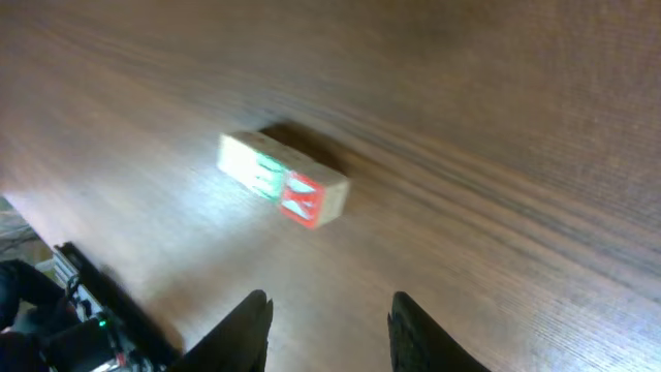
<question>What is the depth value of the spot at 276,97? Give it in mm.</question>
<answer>254</answer>
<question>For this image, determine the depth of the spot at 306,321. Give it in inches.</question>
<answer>11.0</answer>
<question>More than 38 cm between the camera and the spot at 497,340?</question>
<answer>no</answer>
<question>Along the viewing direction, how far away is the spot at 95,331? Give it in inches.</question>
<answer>16.9</answer>
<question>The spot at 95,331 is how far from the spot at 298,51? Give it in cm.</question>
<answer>44.2</answer>
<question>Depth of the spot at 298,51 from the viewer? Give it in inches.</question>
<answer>9.3</answer>
